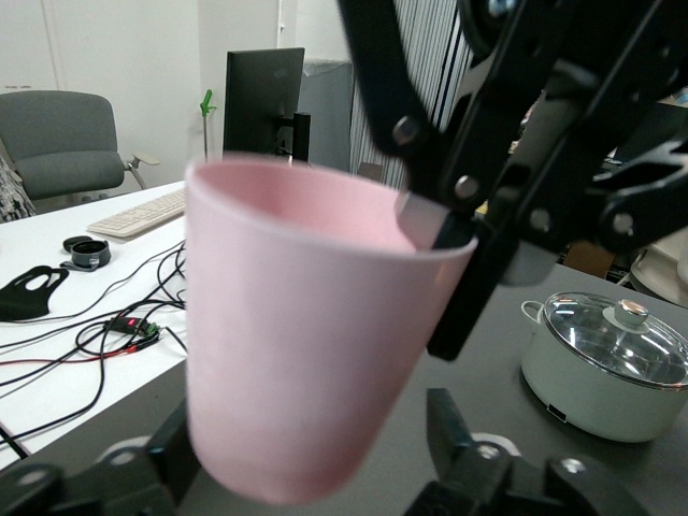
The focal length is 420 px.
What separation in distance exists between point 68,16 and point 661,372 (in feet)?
7.969

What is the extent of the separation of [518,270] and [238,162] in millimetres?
85

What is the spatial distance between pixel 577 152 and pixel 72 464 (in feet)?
2.086

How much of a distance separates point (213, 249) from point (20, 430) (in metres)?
0.660

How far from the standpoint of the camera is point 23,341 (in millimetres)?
685

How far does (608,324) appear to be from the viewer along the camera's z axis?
0.661 m

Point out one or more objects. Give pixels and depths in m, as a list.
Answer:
- cup (313, 324): 0.083 m

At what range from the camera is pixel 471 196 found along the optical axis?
0.107m

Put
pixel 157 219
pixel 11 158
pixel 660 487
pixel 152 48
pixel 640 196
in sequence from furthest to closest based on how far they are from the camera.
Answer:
pixel 152 48 → pixel 11 158 → pixel 157 219 → pixel 660 487 → pixel 640 196

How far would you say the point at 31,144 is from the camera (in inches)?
67.13

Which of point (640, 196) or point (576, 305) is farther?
point (576, 305)

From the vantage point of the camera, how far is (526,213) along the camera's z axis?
0.110m

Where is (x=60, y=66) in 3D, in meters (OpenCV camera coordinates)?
(-1.295, -0.887, 1.866)

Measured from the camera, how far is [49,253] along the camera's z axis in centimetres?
91.9

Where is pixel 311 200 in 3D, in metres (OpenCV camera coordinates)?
(-0.012, -0.020, 0.136)

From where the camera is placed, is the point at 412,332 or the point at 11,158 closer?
the point at 412,332

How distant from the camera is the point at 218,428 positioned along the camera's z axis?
0.338 ft

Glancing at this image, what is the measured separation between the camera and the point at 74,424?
1.859 feet
